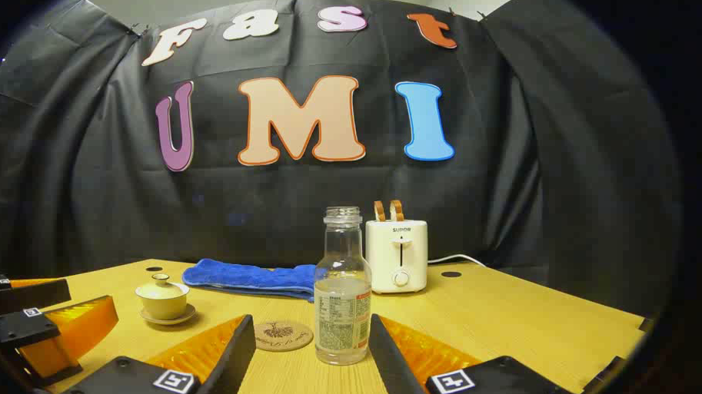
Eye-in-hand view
camera-to-surface at (221, 163) distance: 731 mm
distance from camera to the teacup seen at (163, 300): 264 mm
straight-line distance the white toaster seen at (396, 255) to the bottle seen at (342, 290): 305 mm
